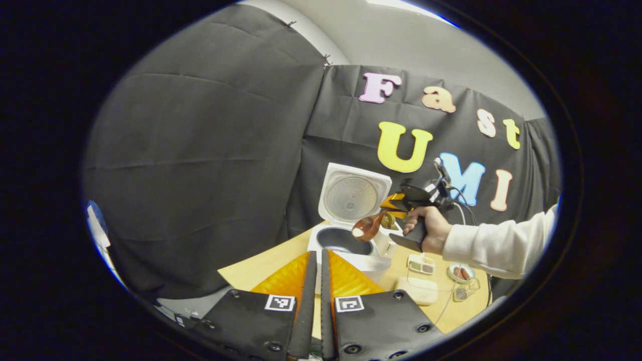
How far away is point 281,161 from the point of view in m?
1.03

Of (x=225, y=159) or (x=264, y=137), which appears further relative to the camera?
(x=264, y=137)

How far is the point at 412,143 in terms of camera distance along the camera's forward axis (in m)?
0.87

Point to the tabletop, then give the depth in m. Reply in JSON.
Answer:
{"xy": [261, 263], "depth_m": 0.506}

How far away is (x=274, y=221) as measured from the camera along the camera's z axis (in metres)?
1.10

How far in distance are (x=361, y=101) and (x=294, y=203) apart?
101.0 centimetres

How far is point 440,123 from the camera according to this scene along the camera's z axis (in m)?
0.76

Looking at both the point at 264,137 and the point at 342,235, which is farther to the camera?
the point at 264,137

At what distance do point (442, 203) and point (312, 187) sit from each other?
0.93m

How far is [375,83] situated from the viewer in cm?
94.1

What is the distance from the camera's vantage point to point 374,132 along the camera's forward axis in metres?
0.98

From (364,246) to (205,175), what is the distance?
2.594 feet

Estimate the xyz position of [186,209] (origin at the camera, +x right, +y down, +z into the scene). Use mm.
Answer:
(-645, 138, 552)

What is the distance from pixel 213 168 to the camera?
64.6 cm

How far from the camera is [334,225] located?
632mm

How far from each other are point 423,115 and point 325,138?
73.3cm

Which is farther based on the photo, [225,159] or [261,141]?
[261,141]

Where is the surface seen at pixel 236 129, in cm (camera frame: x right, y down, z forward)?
(-42.8, -31.5, 68.7)
